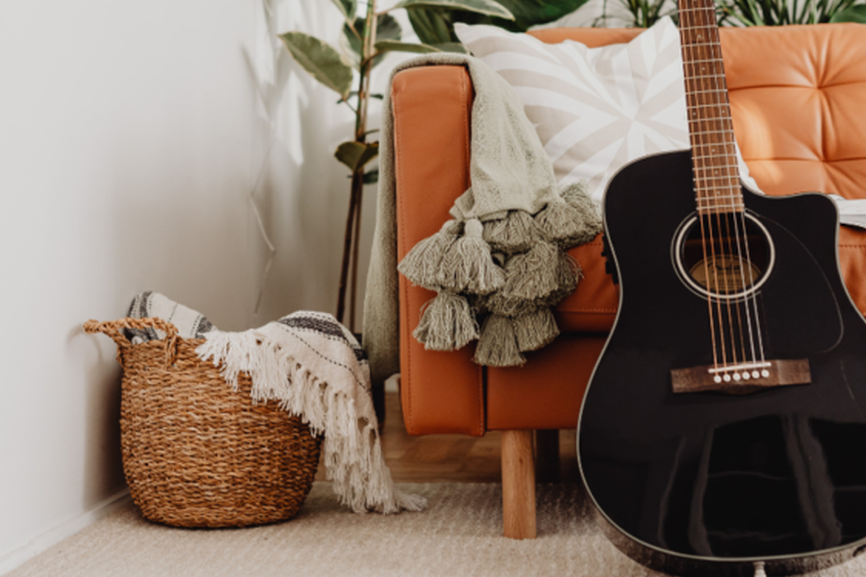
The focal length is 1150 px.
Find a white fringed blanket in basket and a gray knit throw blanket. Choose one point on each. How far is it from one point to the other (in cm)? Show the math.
White fringed blanket in basket: at (304, 389), depth ≈ 182.5 cm
Gray knit throw blanket: at (479, 239), depth ≈ 161.2 cm
Gap in the image plane ≈ 37.7 cm
Depth gap = 182.5 - 161.2 = 21.3 cm
Distance = sqrt(gap in the image plane^2 + depth gap^2) = sqrt(37.7^2 + 21.3^2) = 43.3 cm
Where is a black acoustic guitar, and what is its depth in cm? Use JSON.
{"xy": [737, 338], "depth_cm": 147.6}
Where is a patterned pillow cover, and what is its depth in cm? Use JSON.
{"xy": [594, 97], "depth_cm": 215.5}
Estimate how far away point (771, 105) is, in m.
2.406
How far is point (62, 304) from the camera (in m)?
1.757
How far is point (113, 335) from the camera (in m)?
1.799
